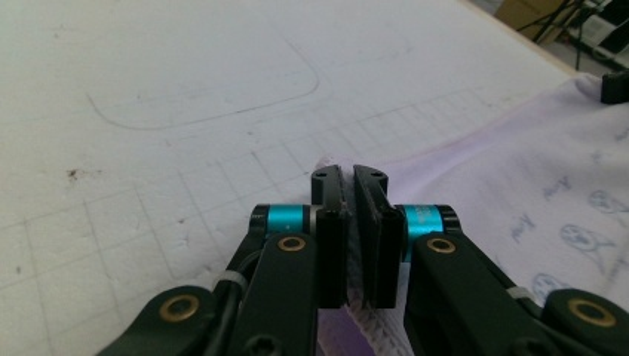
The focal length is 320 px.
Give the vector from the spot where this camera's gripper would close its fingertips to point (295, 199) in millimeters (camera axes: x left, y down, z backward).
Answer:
(19, 5, -47)

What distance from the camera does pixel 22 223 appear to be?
12.1cm

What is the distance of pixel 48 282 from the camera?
0.363 feet

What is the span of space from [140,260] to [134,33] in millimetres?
165

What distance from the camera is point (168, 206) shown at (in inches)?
5.53

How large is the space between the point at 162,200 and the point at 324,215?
0.302 feet

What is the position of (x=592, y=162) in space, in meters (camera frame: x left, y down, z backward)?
(-0.204, -0.011, -0.232)

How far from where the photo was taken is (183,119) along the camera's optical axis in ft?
0.573

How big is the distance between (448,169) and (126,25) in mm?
234

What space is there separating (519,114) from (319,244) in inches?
10.13

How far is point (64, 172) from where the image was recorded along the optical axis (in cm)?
13.8

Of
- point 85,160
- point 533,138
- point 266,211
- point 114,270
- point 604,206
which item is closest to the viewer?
point 266,211

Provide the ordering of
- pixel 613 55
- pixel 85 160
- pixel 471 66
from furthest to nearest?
pixel 613 55 → pixel 471 66 → pixel 85 160

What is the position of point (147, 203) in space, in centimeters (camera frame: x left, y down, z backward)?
(7.2, 1.2, -13.9)

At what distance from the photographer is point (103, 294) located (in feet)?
0.370

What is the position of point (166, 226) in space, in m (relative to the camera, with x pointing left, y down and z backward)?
(0.062, 0.021, -0.135)

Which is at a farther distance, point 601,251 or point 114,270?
point 601,251

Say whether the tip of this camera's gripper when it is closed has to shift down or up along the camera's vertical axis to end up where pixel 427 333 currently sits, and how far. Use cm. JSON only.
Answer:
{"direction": "down", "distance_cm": 2.7}

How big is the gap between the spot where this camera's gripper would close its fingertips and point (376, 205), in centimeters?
2.9

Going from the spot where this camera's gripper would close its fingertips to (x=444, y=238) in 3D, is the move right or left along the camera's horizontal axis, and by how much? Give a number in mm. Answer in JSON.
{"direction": "right", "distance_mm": 19}

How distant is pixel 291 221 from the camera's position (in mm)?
84

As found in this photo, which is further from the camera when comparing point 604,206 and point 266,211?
point 604,206

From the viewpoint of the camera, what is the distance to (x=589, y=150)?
0.240 meters

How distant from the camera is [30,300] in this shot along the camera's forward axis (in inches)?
4.18

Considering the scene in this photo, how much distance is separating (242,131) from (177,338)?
142mm

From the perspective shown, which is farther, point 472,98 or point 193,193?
point 472,98

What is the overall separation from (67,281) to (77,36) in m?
0.161
